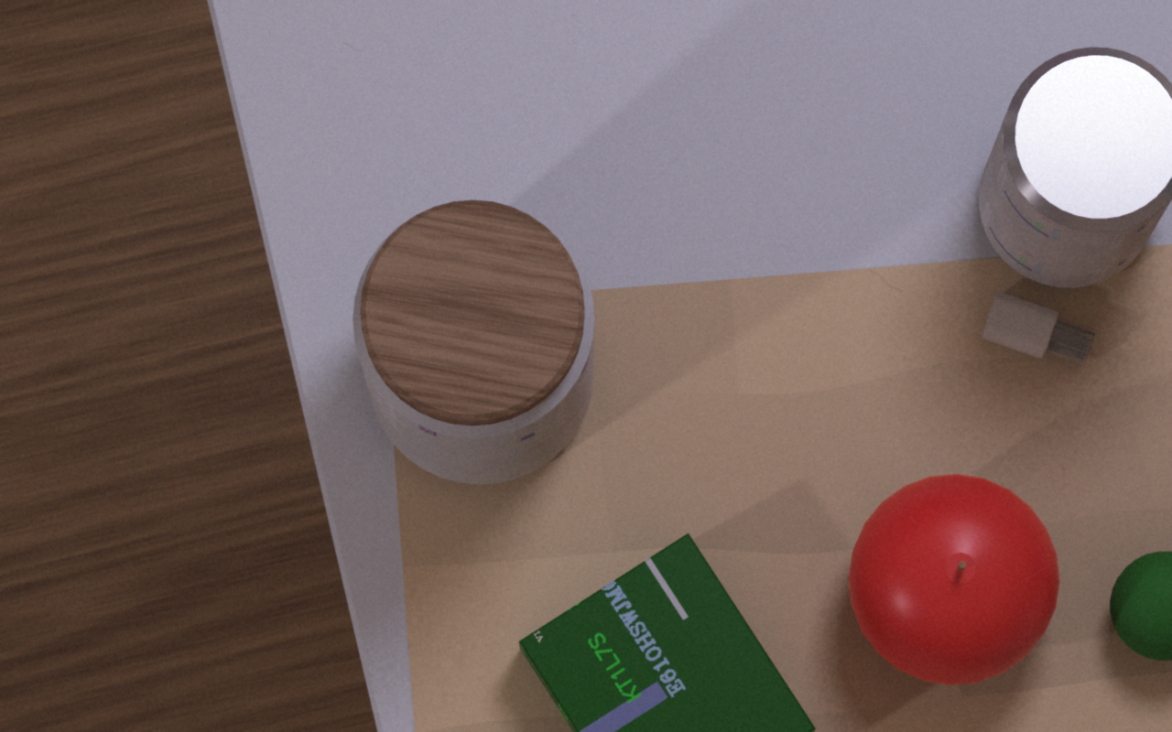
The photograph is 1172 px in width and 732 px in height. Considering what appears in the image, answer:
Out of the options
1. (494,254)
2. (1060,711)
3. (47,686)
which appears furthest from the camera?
(47,686)

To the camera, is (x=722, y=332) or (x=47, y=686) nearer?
(x=722, y=332)

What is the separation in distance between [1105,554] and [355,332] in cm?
30.5

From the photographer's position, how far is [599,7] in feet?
6.345

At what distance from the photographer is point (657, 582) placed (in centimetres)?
186.9

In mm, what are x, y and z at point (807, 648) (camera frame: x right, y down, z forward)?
(81, 104, 1895)

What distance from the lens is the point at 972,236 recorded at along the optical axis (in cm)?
192.0

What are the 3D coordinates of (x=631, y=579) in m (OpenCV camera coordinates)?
(0.016, 0.077, 1.870)

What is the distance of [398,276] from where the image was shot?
5.808ft

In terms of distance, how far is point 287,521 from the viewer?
2.678 meters

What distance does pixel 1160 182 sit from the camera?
179.8 cm

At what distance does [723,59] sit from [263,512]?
80.2cm

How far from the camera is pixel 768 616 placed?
6.224 ft

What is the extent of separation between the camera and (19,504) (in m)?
2.679

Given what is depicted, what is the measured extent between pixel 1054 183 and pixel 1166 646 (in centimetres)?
18.3

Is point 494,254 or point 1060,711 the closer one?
point 494,254

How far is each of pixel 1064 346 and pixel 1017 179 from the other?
0.393 ft
